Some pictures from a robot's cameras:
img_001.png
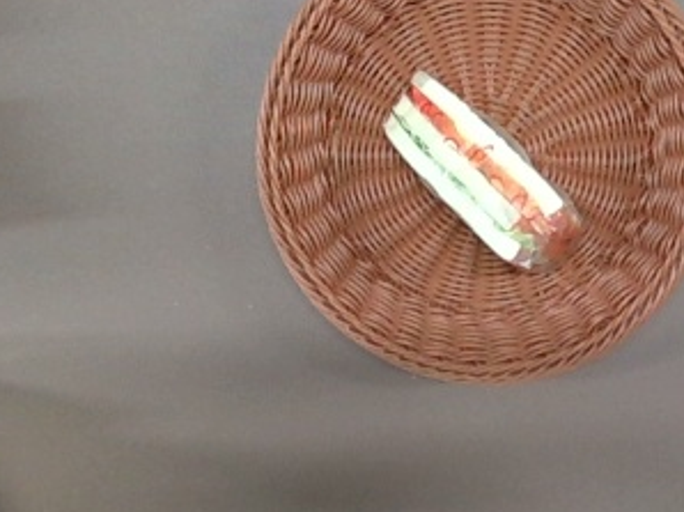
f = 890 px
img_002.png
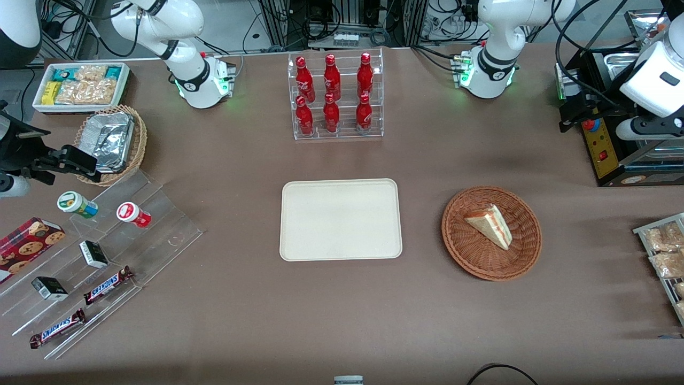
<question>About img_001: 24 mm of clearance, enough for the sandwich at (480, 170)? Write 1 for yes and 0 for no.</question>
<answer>0</answer>
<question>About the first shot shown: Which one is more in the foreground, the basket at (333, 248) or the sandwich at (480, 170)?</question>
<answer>Checking the basket at (333, 248) against the sandwich at (480, 170), the one with less depth is the sandwich.</answer>
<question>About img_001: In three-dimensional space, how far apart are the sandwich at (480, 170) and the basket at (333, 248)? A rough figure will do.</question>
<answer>The distance separating the sandwich at (480, 170) and the basket at (333, 248) is roughly 135 mm.</answer>
